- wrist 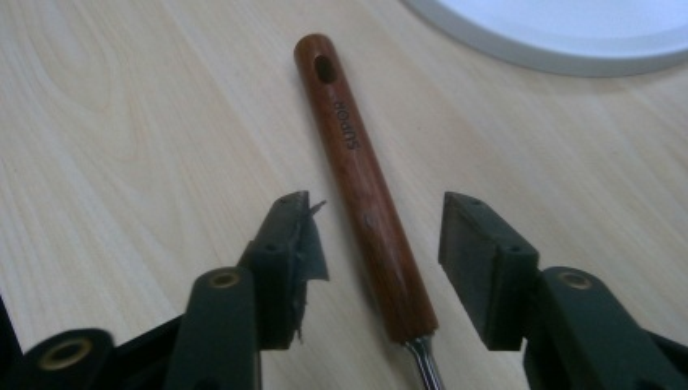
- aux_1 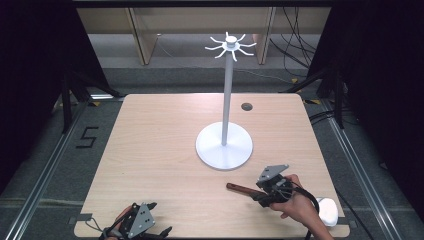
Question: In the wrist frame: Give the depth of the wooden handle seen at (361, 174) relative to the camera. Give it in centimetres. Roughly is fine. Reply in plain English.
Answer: In camera coordinates, the wooden handle seen at (361, 174) has a depth of 13 centimetres.

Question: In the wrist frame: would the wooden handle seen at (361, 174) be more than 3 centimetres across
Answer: no

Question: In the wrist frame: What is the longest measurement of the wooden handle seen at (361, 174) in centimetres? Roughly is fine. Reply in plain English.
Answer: The actual length of the wooden handle seen at (361, 174) is close to 12 centimetres.

